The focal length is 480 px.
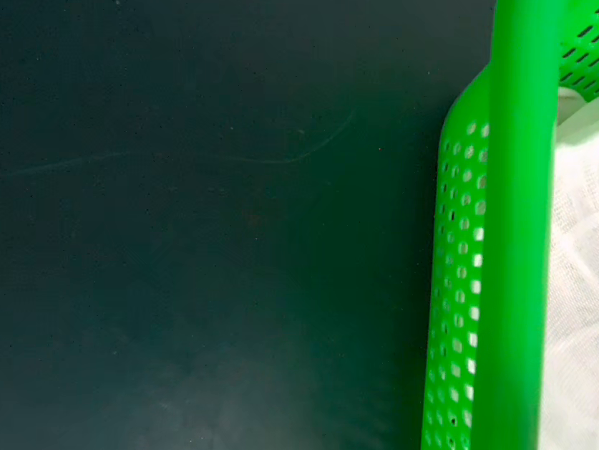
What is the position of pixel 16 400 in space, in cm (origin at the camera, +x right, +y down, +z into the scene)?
(-7.4, 4.6, 15.8)

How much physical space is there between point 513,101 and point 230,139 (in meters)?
0.100

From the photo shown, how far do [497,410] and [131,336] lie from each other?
11.4cm

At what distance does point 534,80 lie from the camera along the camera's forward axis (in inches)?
3.74

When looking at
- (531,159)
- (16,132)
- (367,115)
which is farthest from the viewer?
(367,115)

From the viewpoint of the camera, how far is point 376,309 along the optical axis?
183 millimetres

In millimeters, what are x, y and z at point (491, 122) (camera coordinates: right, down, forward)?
(41, -21, 100)

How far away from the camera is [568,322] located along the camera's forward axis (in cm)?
15.5

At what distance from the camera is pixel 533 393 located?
0.090m

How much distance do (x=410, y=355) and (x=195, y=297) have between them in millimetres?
80

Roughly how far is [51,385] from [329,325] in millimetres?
81

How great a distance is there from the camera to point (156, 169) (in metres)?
0.168

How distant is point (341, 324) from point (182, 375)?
0.175 ft

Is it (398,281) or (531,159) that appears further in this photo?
(398,281)

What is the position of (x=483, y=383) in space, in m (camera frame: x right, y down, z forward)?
(0.039, 0.032, 0.095)

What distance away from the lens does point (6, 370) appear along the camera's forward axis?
0.518ft

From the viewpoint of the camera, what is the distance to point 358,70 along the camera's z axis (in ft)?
0.605

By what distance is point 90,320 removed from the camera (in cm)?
16.2

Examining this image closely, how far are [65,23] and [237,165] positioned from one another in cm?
5.6

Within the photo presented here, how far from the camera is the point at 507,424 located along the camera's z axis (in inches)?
3.58

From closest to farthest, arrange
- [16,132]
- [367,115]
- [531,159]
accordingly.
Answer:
[531,159] < [16,132] < [367,115]

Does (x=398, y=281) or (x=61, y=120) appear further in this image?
(x=398, y=281)
